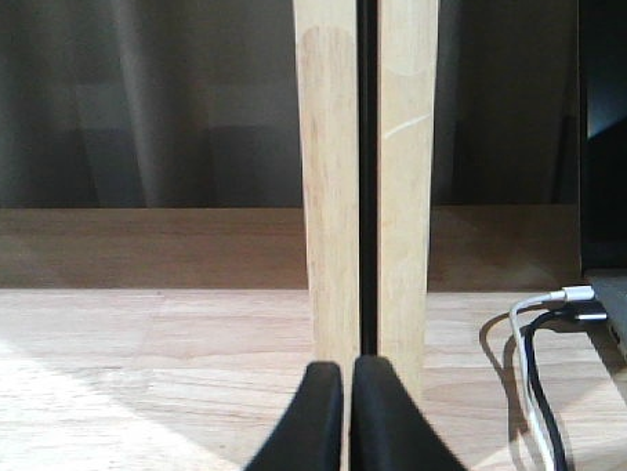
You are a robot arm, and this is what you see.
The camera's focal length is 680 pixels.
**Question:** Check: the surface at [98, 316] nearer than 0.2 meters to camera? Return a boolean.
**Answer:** false

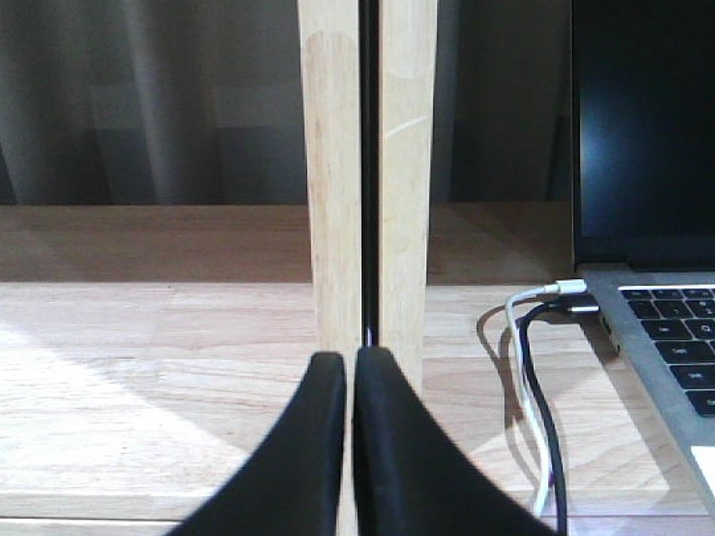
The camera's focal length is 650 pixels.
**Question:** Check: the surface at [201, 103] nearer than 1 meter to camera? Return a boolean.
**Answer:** true

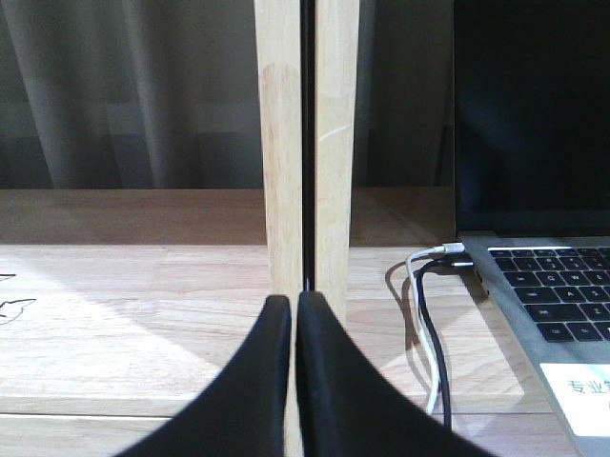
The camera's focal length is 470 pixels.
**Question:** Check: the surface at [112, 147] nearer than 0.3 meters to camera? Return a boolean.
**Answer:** false

